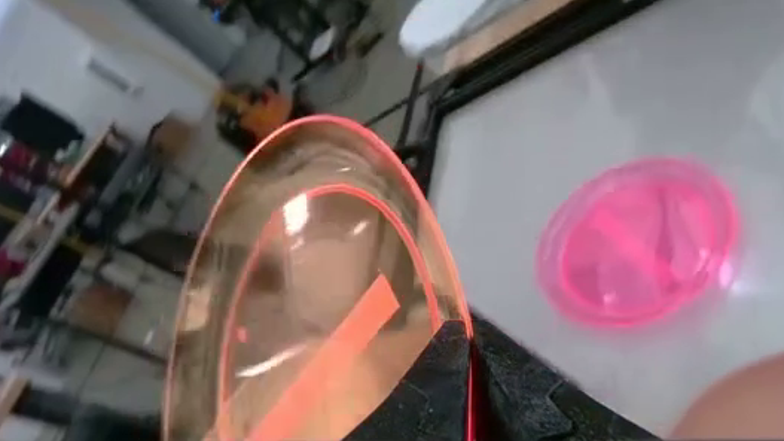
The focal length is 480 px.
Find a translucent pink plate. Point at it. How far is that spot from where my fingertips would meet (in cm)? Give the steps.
Where the fingertips would meet: pixel (473, 342), depth: about 11.0 cm
Translucent pink plate: pixel (638, 237), depth: about 39.4 cm
Ahead = object depth - fingertip depth = 39.4 - 11.0 = 28.4 cm
Right of the fingertips: about 16.2 cm
Down from the fingertips: about -3.6 cm
Straight-line distance = sqrt(ahead^2 + right^2 + down^2) = sqrt(28.4^2 + 16.2^2 + (-3.6)^2) = 32.9 cm
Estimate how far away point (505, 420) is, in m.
0.07
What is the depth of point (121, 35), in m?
3.86
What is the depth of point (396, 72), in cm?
331.7
